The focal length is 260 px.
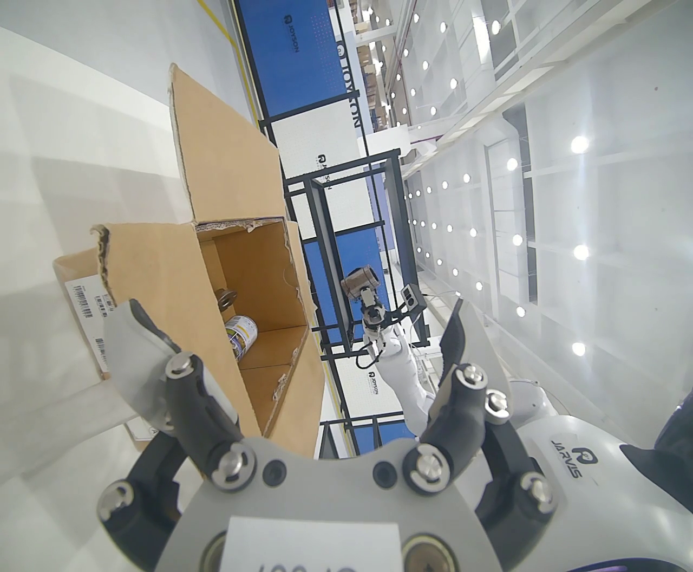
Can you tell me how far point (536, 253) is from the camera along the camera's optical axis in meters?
4.354

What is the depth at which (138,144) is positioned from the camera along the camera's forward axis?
366 millimetres

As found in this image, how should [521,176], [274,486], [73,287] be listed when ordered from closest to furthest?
1. [274,486]
2. [73,287]
3. [521,176]

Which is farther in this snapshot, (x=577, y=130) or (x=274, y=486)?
(x=577, y=130)

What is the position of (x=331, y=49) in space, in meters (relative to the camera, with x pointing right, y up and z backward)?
(0.002, 2.566, -2.633)

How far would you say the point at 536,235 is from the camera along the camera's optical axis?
4.258 metres

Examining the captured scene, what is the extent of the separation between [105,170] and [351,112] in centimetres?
311.0

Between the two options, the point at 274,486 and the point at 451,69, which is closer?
the point at 274,486

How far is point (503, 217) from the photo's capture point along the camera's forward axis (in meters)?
4.737

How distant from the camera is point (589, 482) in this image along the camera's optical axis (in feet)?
1.075

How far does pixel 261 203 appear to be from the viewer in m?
0.355

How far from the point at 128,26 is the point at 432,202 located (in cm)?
643.2

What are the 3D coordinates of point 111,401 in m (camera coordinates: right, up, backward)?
(-0.196, -0.099, -0.221)

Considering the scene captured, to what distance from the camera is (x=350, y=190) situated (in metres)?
2.998

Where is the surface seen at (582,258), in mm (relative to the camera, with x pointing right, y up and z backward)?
(3748, 488, -3660)

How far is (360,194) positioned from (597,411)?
196.13 inches

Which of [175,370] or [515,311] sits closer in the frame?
[175,370]

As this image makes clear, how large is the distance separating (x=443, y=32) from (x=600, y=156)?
3.327m

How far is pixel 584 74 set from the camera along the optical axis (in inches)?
120.21

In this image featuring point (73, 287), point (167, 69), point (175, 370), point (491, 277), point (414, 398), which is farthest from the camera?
point (491, 277)

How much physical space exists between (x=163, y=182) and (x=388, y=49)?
6694 mm

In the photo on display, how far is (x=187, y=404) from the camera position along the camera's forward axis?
7.3 cm

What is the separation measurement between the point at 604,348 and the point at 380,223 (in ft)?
12.860
